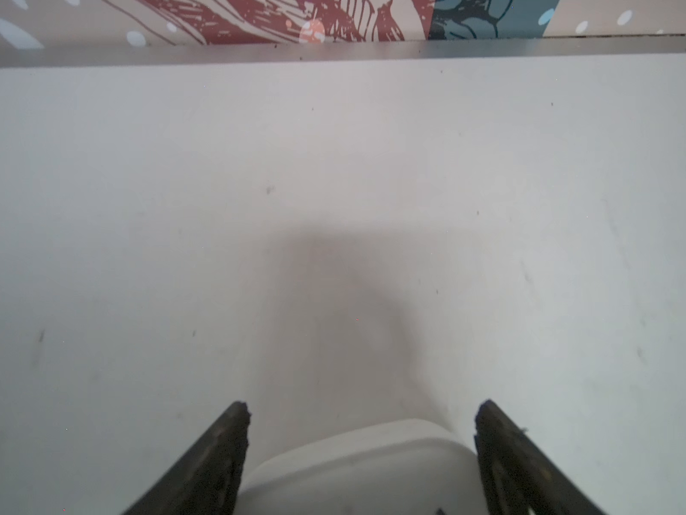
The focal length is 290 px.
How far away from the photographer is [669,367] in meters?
0.112

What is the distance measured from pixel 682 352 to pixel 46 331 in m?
0.264

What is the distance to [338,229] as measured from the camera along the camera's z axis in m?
0.133

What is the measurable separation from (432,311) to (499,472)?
55 millimetres

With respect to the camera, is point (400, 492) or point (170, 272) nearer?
point (400, 492)

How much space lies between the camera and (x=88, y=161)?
150 mm

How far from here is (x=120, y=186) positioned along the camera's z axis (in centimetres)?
14.5

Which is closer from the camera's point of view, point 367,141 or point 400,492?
point 400,492

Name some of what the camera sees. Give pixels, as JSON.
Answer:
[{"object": "white rounded socket block", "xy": [352, 467]}]

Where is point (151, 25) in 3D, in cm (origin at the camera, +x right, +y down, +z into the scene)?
(-11.9, -13.6, 18.6)

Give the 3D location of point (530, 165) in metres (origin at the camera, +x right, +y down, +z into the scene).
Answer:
(0.095, -0.043, 0.139)

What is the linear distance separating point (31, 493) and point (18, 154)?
5.60 inches

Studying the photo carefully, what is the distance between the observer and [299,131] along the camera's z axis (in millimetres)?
150

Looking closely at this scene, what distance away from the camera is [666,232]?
5.02 inches

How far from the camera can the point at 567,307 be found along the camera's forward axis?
120 millimetres

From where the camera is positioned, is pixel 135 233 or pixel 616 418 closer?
pixel 616 418

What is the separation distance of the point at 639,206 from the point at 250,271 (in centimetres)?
18.7

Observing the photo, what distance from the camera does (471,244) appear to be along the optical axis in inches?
5.05
